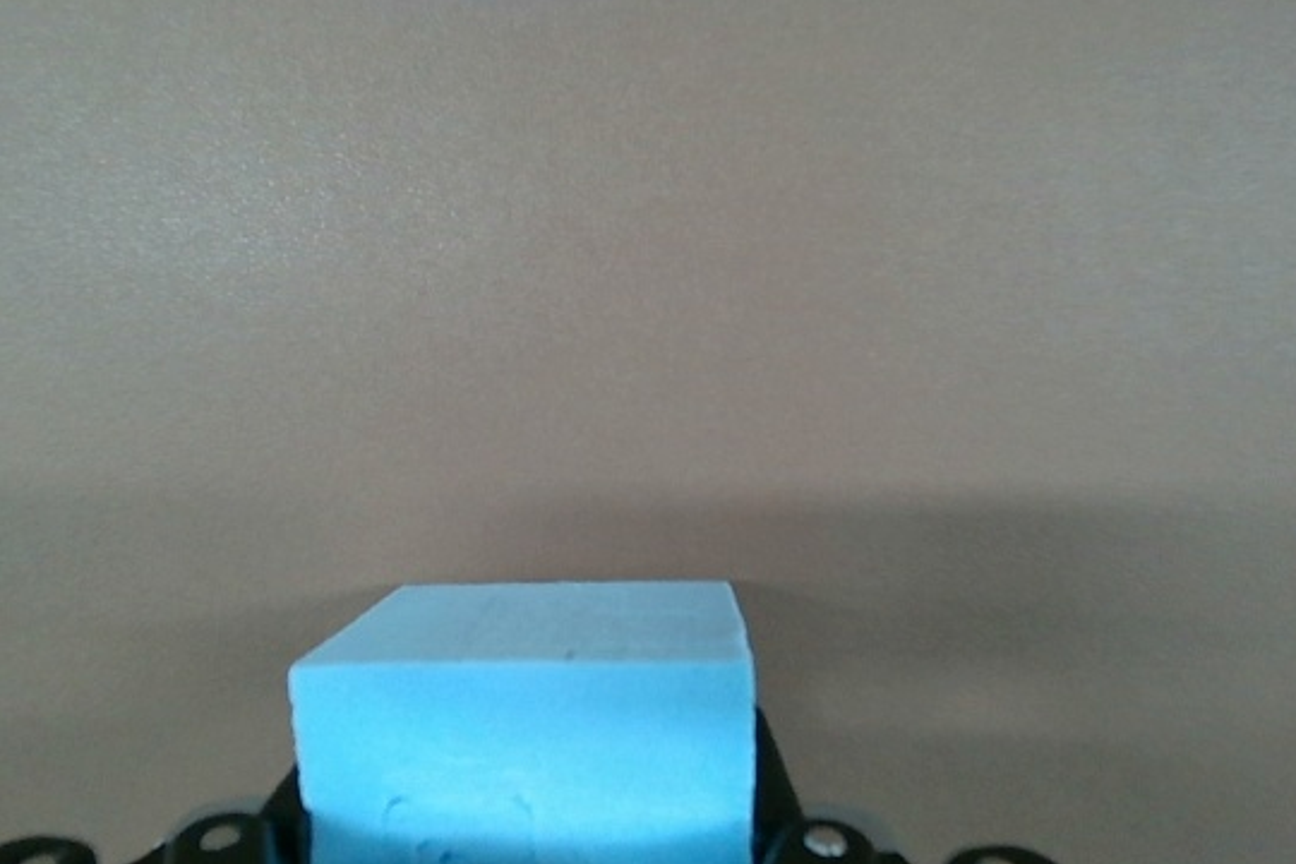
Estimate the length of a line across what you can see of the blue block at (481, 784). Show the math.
True size ≈ 5.7 cm
Opposite edges: (303, 784), (752, 784)
Apparent size = 752 - 303 = 449 px
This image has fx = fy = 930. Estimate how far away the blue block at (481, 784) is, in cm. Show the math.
Depth = focal length * true size / apparent size = 930 * 5.7 / 449 = 11.8 cm
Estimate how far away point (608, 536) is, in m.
0.176
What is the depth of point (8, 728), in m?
0.178
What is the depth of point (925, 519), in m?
0.176
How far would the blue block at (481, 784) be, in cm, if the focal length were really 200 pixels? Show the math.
Depth = focal length * true size / apparent size = 200 * 5.7 / 449 = 2.5 cm
